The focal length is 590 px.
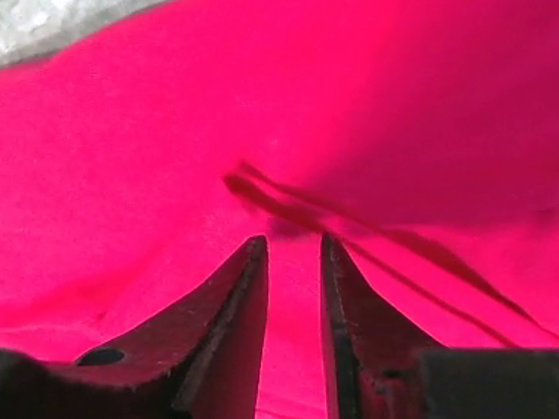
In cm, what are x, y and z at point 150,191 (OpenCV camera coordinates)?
(-3.8, -0.5, 17.3)

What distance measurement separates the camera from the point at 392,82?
0.430 feet

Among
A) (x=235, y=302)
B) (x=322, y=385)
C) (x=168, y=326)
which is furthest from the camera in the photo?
(x=322, y=385)

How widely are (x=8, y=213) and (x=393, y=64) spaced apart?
13.8 centimetres

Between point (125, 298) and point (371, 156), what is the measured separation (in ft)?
0.35

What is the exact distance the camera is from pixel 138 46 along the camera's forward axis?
14.8cm

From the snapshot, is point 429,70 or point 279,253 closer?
point 429,70

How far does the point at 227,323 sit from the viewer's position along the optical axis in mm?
103

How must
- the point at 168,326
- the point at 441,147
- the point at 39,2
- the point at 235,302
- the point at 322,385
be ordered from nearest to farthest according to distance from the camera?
the point at 168,326 → the point at 235,302 → the point at 441,147 → the point at 39,2 → the point at 322,385

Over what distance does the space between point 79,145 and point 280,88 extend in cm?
6.6

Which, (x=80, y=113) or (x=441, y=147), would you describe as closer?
(x=441, y=147)

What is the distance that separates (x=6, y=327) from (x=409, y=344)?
0.650 ft

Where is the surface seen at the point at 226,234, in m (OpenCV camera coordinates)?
(-0.015, 0.007, 0.171)

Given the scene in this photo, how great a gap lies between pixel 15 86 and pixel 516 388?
166 millimetres

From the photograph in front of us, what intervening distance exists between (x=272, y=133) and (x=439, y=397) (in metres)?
0.12

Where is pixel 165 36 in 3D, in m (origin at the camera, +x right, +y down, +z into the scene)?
(-0.028, -0.043, 0.144)

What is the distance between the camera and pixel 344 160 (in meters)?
0.15

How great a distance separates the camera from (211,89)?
14.9cm

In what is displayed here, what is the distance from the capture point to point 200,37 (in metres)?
0.14

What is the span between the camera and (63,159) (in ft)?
0.58

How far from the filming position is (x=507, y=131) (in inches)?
5.04

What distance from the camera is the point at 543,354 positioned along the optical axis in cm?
3.4

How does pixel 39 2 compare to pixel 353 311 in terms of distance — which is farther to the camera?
pixel 39 2
